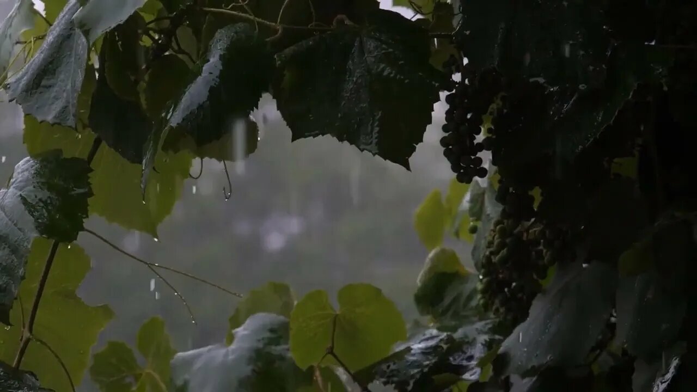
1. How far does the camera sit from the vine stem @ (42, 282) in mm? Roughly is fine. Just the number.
896
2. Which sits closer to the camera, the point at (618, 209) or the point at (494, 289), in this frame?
point at (618, 209)
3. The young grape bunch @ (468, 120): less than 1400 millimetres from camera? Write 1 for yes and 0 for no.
1
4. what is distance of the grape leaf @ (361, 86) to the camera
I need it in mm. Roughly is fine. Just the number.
772
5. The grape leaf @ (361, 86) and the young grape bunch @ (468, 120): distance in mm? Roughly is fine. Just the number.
127
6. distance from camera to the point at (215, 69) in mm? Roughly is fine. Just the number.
775
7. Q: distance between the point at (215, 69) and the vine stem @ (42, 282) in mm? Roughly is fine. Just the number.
273
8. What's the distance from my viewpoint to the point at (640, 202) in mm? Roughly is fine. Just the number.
848
